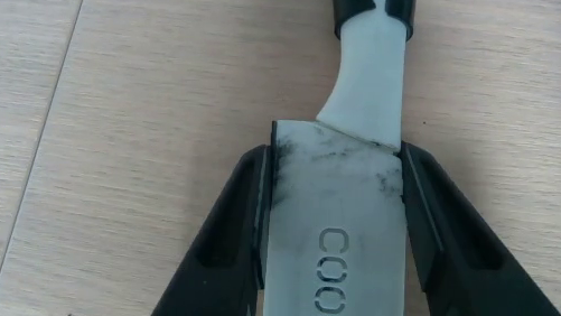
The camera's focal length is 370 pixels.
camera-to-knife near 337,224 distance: 12.7 cm.
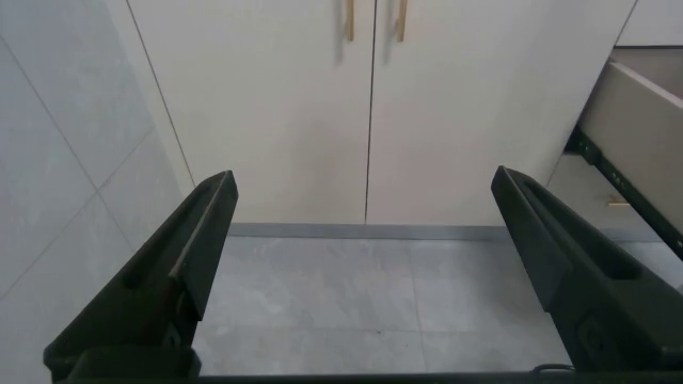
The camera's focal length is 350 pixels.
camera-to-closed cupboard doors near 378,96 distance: 67.2 cm.
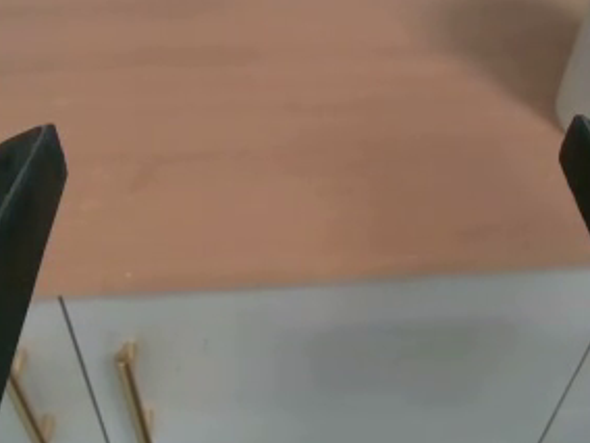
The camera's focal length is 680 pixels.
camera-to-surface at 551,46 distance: 63.4 cm.
